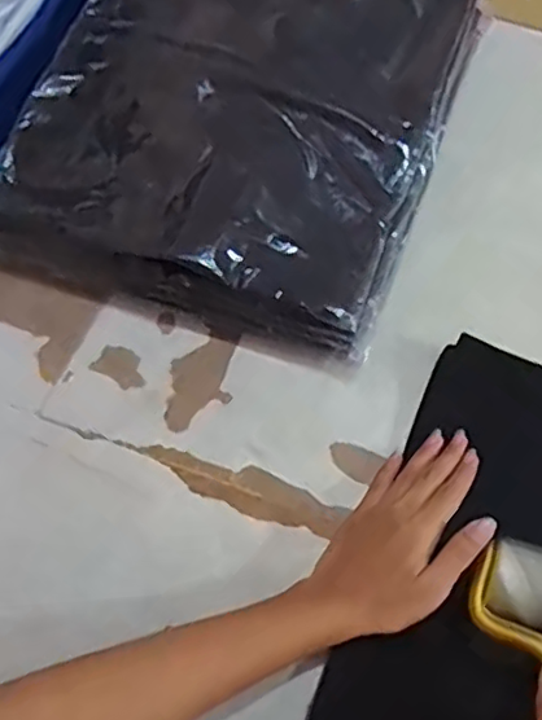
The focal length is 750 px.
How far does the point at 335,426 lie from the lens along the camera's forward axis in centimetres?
51.0

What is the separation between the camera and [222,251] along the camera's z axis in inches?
20.63

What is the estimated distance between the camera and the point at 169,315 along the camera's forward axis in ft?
1.839

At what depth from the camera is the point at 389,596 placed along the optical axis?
412mm

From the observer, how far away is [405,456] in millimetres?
489

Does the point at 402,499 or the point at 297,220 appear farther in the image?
the point at 297,220

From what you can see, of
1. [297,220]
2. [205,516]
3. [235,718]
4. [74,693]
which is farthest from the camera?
[297,220]

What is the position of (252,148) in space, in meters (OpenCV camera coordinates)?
(-0.012, -0.152, 0.556)

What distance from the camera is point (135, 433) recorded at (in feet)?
1.690

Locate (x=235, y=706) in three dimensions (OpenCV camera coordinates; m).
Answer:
(-0.021, 0.203, 0.425)

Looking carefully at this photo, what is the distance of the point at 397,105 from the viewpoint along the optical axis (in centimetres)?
58.8

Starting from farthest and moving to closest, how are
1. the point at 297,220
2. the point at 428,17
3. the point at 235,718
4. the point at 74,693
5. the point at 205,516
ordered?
the point at 428,17 → the point at 297,220 → the point at 205,516 → the point at 235,718 → the point at 74,693

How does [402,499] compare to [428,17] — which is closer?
[402,499]

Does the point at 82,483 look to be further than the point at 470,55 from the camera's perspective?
No

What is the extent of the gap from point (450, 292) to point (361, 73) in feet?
0.605

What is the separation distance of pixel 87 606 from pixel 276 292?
23.4 cm

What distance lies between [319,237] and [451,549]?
23.9 centimetres

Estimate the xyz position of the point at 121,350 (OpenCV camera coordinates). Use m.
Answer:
(-0.106, -0.006, 0.547)

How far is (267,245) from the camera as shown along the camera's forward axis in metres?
0.528

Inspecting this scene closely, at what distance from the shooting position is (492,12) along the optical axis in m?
0.682

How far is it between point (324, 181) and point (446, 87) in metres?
0.138

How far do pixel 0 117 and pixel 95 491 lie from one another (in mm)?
320

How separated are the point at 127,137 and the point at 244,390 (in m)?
0.205
